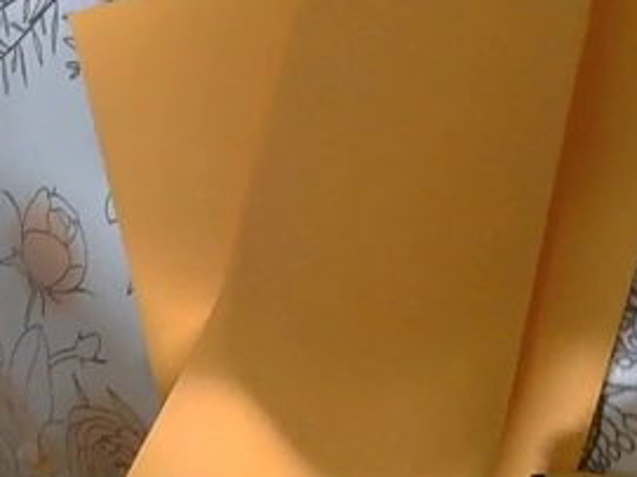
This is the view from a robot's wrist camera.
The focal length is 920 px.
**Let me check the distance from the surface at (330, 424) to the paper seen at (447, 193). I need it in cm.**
The Euclidean distance from the surface at (330, 424) to the paper seen at (447, 193) measures 2.8 centimetres.

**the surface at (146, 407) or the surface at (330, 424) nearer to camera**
Of the surface at (146, 407) and the surface at (330, 424), nearest the camera position is the surface at (330, 424).

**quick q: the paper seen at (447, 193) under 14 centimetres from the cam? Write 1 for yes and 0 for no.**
1

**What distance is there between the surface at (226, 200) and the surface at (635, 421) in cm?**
The Euclidean distance from the surface at (226, 200) to the surface at (635, 421) measures 5.0 centimetres.

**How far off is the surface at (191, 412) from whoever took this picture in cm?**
Looking through the camera, the surface at (191, 412) is about 10.4 centimetres away.

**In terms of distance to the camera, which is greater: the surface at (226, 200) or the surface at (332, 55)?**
Between the surface at (226, 200) and the surface at (332, 55), the more distant from the lens is the surface at (226, 200).

